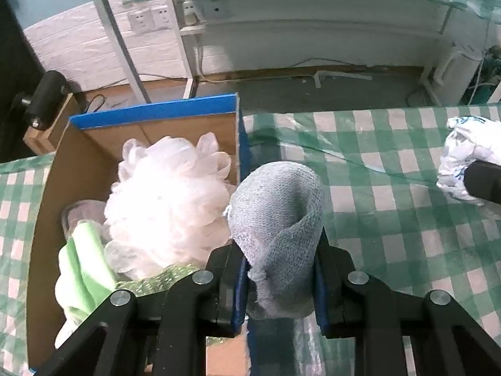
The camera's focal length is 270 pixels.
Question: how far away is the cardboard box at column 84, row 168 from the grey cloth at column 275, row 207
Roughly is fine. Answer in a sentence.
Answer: They're about 313 mm apart.

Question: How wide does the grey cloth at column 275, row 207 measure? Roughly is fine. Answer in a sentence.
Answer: That'd be about 29 mm.

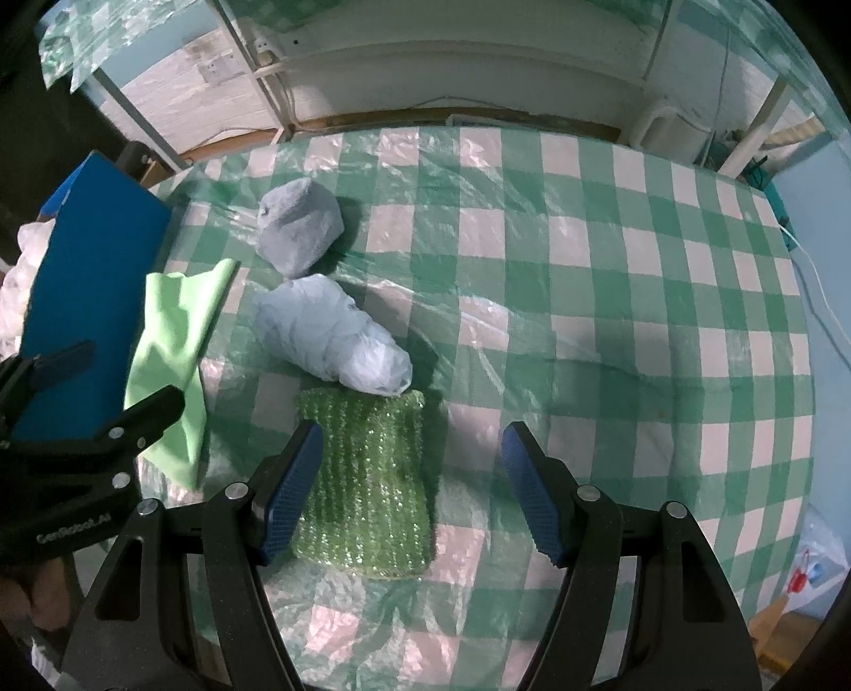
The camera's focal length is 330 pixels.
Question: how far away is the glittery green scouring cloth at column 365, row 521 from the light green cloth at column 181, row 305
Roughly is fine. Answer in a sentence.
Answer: They're about 192 mm apart.

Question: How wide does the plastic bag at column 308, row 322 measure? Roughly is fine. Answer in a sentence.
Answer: That'd be about 41 mm.

